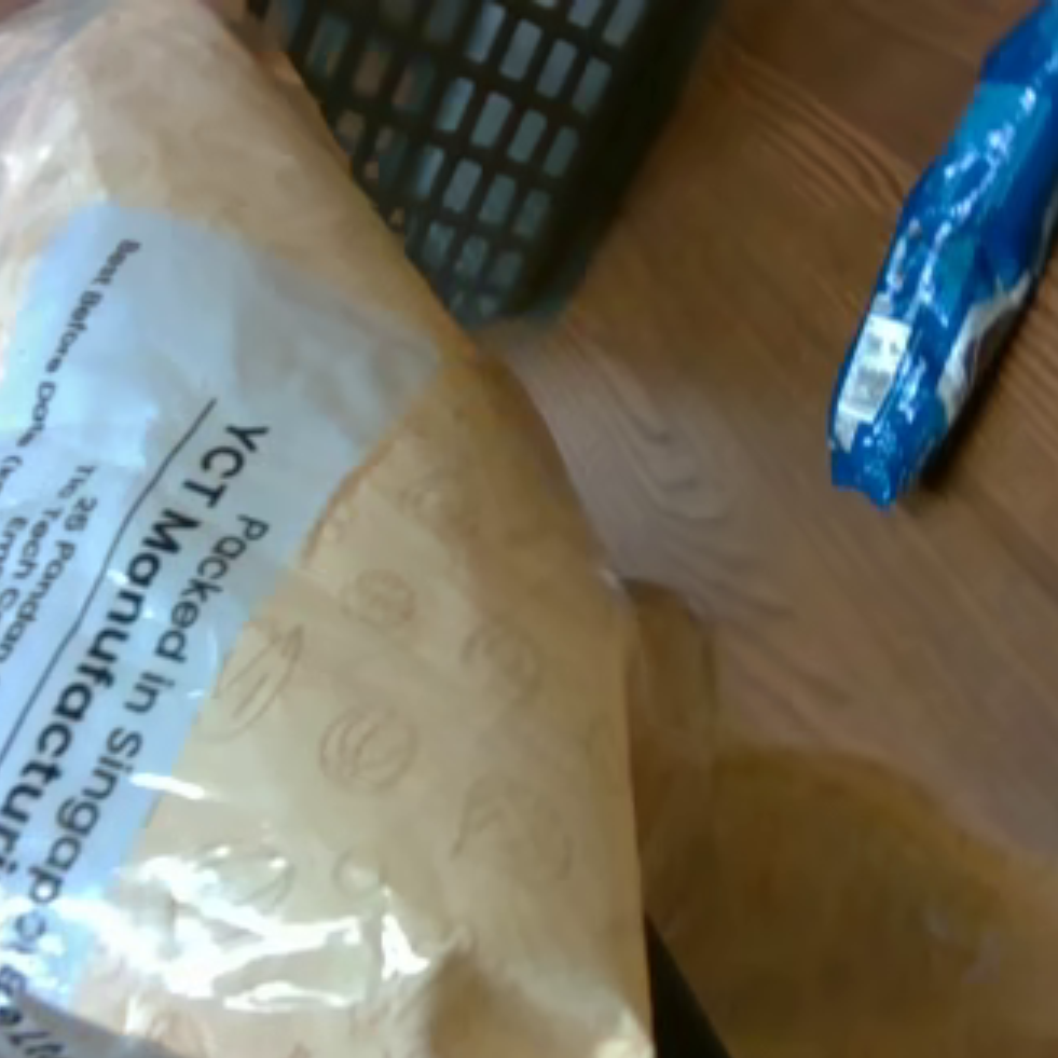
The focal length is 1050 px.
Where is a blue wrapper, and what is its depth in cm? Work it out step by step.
Location: (962, 263)
Opposite edges: (904, 210), (1039, 264)
Span in the image = sqrt((1039 - 904)^2 + (264 - 210)^2) = 145 px
Actual span: about 4.9 cm
Depth = focal length * actual span / span in the image = 1050 * 4.9 / 145 = 35.5 cm
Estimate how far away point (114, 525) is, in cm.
7.2
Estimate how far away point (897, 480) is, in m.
0.37
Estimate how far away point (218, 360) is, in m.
0.08
